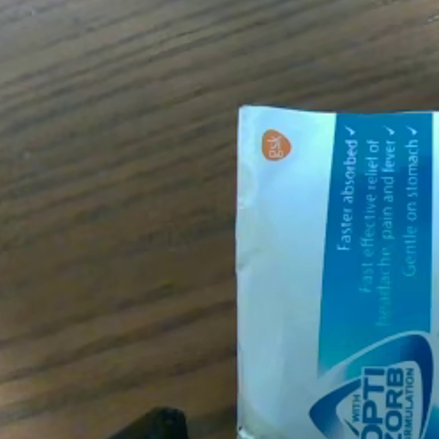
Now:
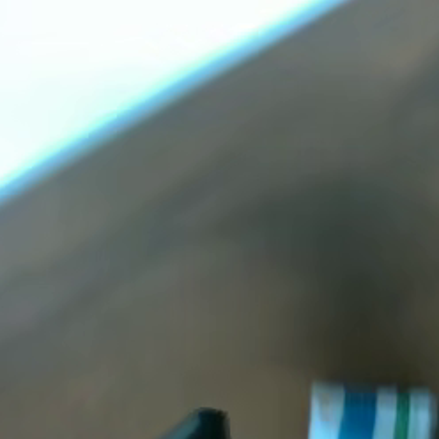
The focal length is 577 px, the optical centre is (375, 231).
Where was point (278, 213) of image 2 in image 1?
out of view
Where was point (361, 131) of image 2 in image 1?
out of view
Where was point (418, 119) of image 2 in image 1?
out of view
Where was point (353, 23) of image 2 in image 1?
out of view
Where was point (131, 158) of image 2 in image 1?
out of view
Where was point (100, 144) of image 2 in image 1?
out of view
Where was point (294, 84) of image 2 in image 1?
out of view
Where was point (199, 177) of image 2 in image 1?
out of view
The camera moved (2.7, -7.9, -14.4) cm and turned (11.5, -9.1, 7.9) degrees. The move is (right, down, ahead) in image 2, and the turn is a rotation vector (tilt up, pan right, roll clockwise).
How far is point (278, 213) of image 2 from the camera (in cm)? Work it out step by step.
Match in image 1: out of view, so can't triangulate
Estimated depth ≈ 31.9 cm
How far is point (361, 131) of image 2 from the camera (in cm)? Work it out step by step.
Match in image 1: out of view, so can't triangulate
Estimated depth ≈ 32.1 cm
